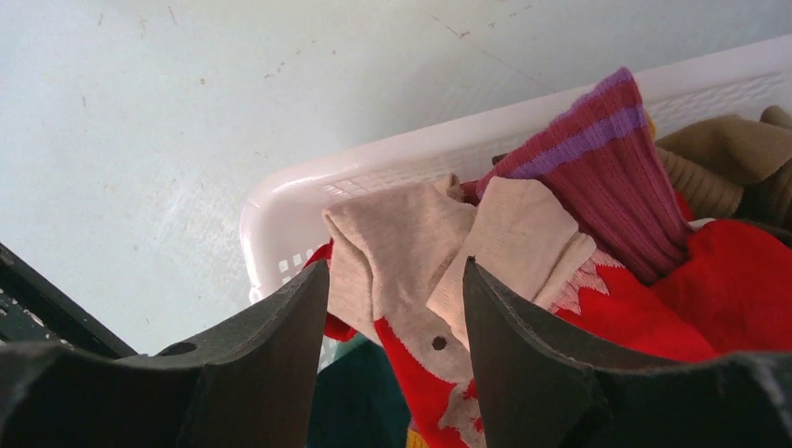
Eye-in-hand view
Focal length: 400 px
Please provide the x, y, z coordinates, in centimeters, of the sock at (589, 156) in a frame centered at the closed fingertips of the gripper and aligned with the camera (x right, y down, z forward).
(8.2, -4.5, 1.9)
